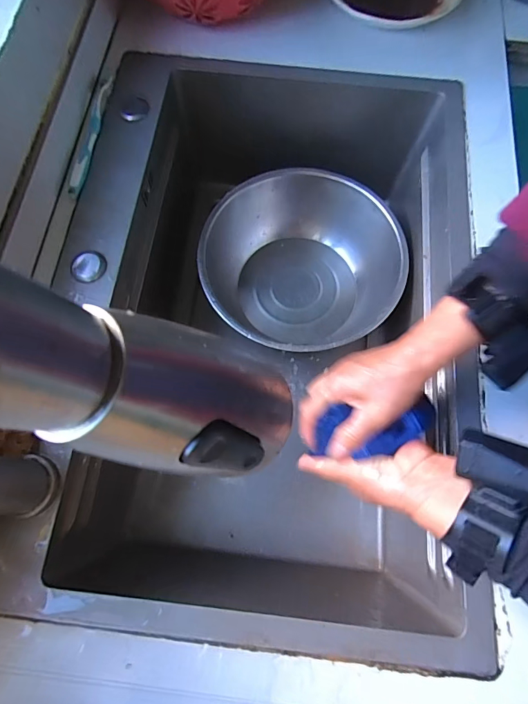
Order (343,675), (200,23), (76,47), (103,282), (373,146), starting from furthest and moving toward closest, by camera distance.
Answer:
(373,146) > (200,23) > (76,47) > (103,282) > (343,675)

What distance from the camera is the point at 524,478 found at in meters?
0.26

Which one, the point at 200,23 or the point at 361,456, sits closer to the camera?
the point at 361,456

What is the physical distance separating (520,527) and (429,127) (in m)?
0.52

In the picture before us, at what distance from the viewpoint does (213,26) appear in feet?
1.75

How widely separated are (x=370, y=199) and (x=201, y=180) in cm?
31.0

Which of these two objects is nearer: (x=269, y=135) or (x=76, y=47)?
(x=76, y=47)

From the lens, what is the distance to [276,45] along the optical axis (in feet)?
1.76

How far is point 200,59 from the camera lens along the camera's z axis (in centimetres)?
53.1

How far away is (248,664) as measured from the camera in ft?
1.05

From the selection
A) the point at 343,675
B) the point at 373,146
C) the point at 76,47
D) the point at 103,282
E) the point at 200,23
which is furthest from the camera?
the point at 373,146

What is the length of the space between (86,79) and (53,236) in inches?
9.21

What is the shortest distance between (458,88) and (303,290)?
13.42 inches

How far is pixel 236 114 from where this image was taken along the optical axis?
58.9 cm

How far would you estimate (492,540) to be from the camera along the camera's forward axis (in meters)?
0.27

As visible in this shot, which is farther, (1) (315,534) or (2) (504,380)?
(1) (315,534)

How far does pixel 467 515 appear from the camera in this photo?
0.28m

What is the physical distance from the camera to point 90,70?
511mm

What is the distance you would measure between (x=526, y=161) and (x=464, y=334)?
100.5 centimetres

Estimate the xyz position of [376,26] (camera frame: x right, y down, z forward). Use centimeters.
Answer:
(15.2, -43.8, 53.2)

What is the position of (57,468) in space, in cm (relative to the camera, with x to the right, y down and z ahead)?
(-19.4, 11.0, 37.2)

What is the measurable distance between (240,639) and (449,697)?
0.17 metres

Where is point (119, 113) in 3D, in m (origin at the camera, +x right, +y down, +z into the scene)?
(-0.183, -0.303, 0.500)
